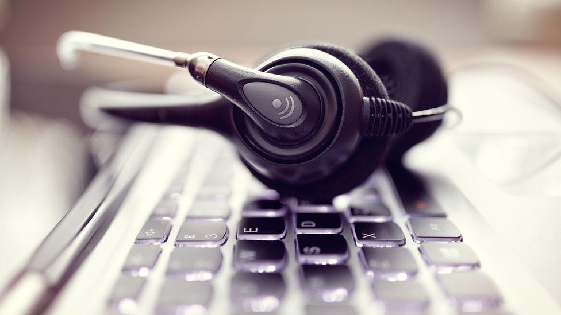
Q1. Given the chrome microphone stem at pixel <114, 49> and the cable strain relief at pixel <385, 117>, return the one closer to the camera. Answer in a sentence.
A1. That would be the cable strain relief.

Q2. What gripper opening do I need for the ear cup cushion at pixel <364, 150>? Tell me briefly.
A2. About 1.9 inches across.

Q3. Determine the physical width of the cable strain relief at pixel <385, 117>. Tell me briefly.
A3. roughly 0.5 inches

